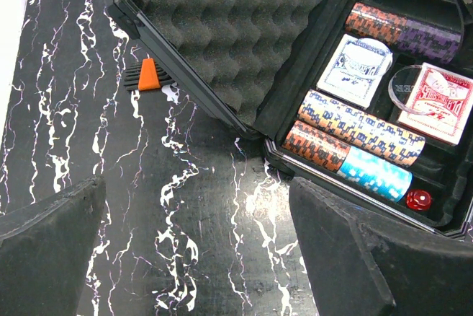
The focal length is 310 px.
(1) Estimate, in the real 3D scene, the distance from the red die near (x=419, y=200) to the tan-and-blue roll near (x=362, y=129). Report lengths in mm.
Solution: 96 millimetres
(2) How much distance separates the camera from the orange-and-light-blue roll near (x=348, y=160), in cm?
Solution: 34 centimetres
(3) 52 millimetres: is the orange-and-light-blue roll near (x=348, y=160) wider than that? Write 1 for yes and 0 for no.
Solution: 0
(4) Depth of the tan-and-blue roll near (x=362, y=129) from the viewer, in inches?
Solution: 14 inches
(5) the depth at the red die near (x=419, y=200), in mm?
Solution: 333 millimetres
